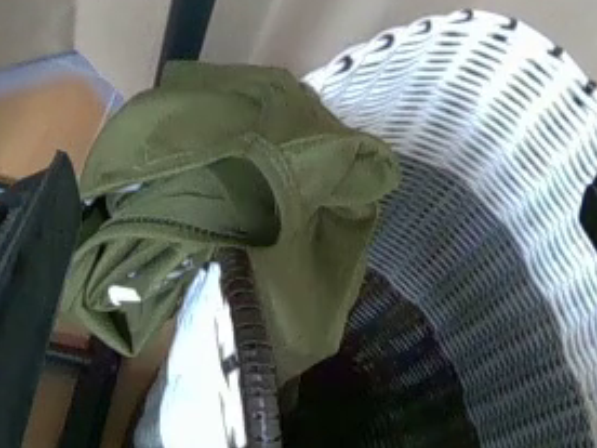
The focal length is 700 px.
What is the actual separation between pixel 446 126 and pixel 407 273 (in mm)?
190

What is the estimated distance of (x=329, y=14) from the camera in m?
0.694

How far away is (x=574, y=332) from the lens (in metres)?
0.548

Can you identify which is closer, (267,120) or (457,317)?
(267,120)

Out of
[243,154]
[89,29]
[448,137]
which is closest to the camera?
[243,154]

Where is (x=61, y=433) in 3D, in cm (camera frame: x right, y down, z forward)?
(-24.2, 21.5, 71.1)

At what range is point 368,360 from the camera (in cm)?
74.3

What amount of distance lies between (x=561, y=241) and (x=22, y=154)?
1.899 ft

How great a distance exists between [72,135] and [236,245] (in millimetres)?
575

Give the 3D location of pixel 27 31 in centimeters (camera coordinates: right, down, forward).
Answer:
(-30.9, -21.9, 79.1)

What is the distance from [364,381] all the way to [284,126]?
488 mm

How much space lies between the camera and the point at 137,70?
828 mm

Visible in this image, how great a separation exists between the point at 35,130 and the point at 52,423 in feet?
1.077

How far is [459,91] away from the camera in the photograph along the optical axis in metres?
0.528

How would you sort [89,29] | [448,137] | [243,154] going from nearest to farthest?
[243,154], [448,137], [89,29]

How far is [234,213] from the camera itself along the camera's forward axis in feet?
1.003

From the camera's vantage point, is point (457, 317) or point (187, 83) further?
point (457, 317)

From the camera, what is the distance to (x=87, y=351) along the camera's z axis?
2.441ft

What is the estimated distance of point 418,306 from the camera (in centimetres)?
70.7

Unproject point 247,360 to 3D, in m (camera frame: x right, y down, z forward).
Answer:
(-0.020, 0.055, 0.283)

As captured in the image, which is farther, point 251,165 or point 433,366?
point 433,366

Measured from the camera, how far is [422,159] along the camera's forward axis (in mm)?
591

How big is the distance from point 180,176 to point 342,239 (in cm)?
8.2
